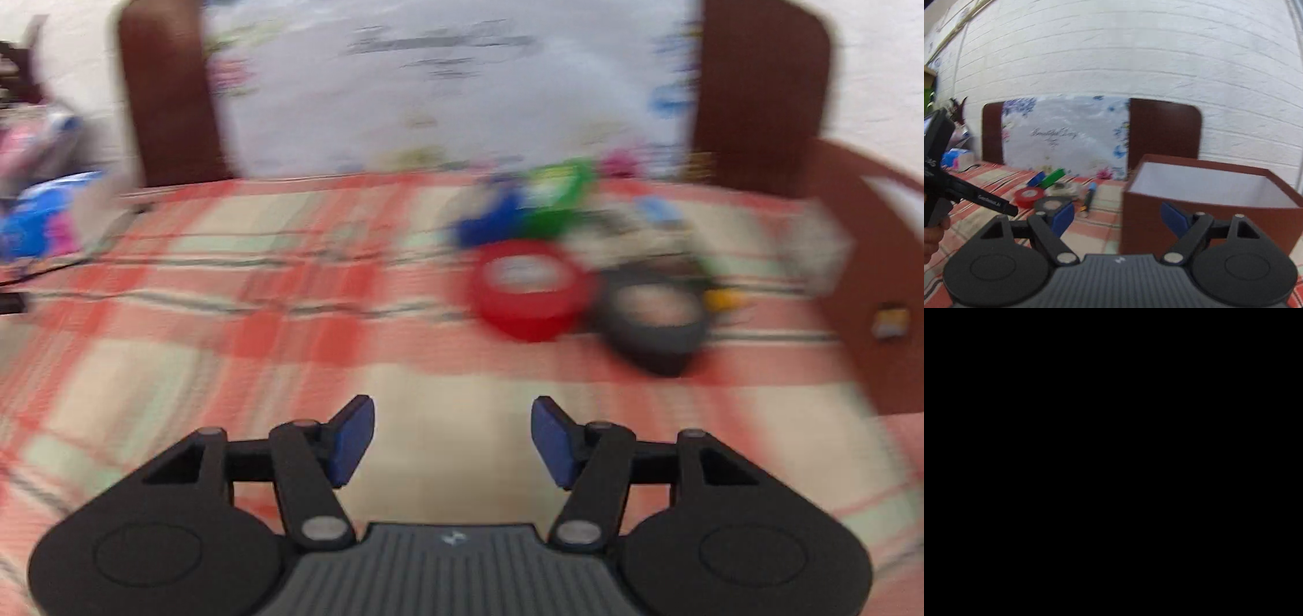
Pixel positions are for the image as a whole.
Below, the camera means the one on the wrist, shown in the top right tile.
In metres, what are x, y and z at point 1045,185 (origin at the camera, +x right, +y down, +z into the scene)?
(-0.148, 0.068, 0.369)

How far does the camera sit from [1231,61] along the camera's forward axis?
1.329 ft

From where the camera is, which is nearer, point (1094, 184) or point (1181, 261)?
point (1181, 261)

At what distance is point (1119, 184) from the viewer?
0.459m

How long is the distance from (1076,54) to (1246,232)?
1.933 ft

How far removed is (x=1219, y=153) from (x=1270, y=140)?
20.5 cm

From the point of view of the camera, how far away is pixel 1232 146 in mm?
448

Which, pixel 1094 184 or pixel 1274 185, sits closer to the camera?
pixel 1274 185

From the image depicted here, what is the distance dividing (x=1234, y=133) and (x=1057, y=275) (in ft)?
1.807

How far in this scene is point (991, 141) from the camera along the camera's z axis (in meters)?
0.601

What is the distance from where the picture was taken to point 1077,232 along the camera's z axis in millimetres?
262

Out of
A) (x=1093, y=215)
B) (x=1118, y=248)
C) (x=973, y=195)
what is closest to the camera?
(x=973, y=195)

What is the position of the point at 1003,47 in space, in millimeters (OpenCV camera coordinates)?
(-460, -448, 550)

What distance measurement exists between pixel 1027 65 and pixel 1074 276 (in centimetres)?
67.8

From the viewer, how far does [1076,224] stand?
0.284 m

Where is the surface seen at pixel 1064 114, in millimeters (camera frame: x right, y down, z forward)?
(-144, -119, 513)

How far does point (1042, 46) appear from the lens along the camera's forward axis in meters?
0.516

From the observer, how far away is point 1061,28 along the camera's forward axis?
493 mm

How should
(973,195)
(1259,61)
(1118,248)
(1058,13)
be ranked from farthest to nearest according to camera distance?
(1058,13) > (1259,61) > (1118,248) > (973,195)

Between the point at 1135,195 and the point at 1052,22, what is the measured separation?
2.136 feet

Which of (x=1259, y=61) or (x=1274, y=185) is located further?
(x=1259, y=61)

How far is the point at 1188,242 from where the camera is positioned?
0.207 ft

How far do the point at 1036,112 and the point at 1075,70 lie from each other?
181 mm
